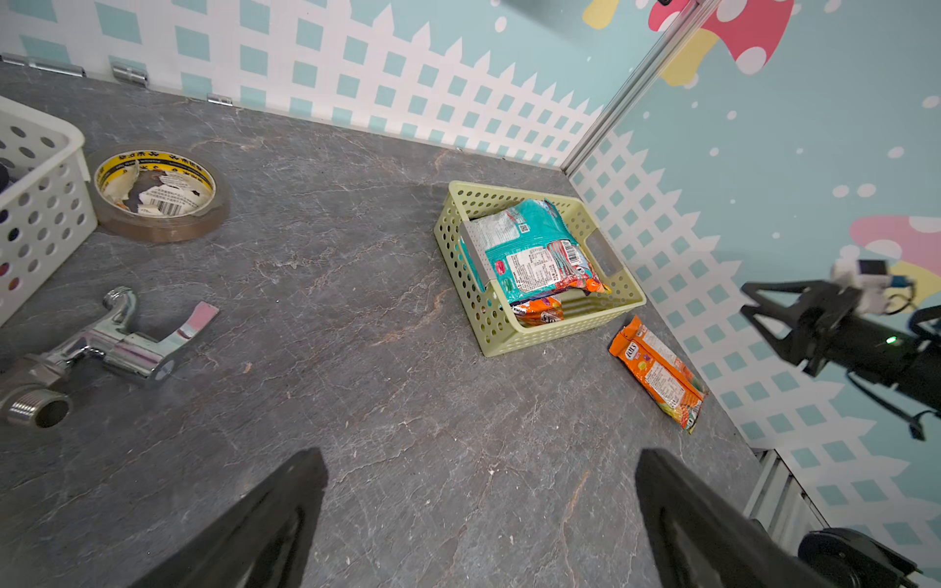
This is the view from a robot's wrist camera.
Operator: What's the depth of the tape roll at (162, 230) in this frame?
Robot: approx. 287 mm
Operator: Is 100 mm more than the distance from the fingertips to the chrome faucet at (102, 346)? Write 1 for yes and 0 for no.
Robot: 0
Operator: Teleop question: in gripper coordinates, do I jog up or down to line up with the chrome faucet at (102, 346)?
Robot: down
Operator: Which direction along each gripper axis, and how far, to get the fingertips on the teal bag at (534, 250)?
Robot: right by 78 mm; down by 66 mm; forward by 334 mm
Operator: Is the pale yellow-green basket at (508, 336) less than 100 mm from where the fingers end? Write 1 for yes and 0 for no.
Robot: 0
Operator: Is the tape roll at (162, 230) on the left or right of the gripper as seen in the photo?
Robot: left
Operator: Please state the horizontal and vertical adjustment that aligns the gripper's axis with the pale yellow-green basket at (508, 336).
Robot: right by 37 mm; down by 121 mm
